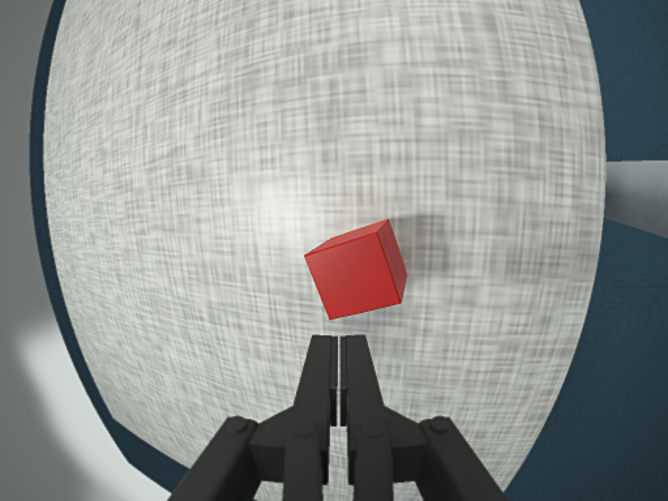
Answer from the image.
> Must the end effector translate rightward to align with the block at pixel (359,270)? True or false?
true
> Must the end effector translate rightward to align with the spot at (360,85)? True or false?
true
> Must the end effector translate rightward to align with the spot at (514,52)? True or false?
true
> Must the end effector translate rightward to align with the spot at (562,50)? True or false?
true
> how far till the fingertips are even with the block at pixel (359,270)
I'd say 6.1 centimetres.
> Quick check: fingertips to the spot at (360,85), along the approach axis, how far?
11.6 centimetres along the approach axis.
